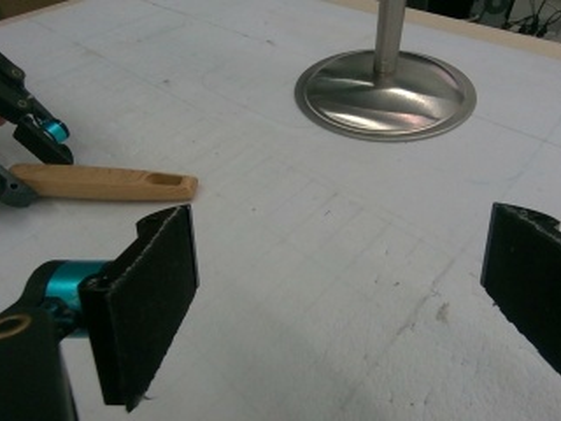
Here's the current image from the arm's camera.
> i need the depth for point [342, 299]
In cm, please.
It's roughly 19 cm from the lens.
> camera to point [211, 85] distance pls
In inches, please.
Somewhere near 14 in.
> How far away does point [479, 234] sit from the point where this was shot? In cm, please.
Around 21 cm.
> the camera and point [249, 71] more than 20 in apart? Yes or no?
No
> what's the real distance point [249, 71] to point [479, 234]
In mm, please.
Best guess: 255 mm.
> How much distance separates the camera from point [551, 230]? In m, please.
Looks like 0.08 m.
